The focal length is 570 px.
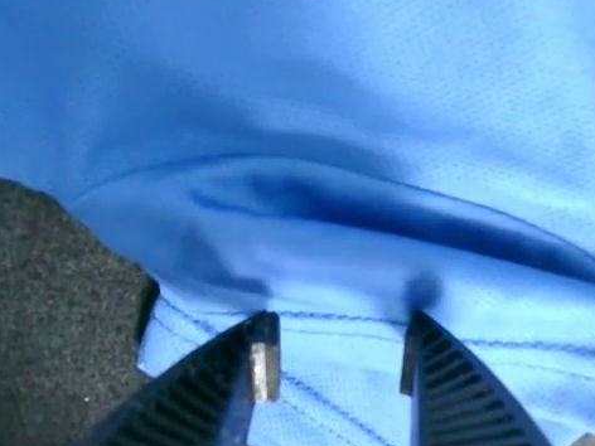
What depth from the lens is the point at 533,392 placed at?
14.0 cm

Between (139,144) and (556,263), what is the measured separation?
10.0cm

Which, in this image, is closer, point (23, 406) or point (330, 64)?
point (330, 64)

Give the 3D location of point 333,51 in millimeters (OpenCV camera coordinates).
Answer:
(8, -37, 125)

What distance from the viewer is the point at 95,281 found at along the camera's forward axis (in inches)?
5.79

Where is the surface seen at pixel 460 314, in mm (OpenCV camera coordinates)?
(38, 21, 132)

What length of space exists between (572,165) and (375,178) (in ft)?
0.14

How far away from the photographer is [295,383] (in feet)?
0.48

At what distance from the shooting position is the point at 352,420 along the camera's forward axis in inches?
5.82

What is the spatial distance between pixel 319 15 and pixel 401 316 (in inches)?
2.75

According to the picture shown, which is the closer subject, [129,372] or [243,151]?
[243,151]

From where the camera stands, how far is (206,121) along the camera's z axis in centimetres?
12.6

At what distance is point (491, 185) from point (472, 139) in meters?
0.01

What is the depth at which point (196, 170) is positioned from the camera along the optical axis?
0.12m

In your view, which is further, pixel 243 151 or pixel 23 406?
pixel 23 406

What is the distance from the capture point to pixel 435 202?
0.430 ft

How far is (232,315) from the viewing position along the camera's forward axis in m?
0.14

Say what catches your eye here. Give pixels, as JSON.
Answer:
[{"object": "hem", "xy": [402, 325]}]
